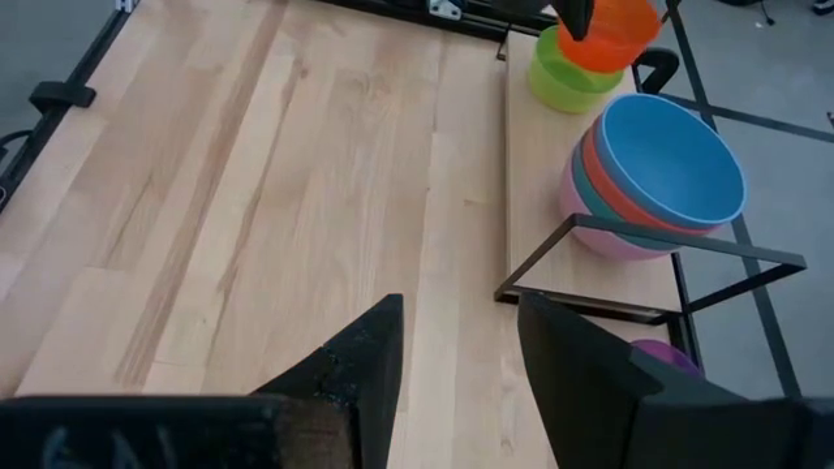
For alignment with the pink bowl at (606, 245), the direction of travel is right.
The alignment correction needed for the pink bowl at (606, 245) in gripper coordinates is 6.9 inches to the right and 3.8 inches down.
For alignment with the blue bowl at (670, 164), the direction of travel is right.
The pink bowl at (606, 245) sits 16.3 inches from the camera.
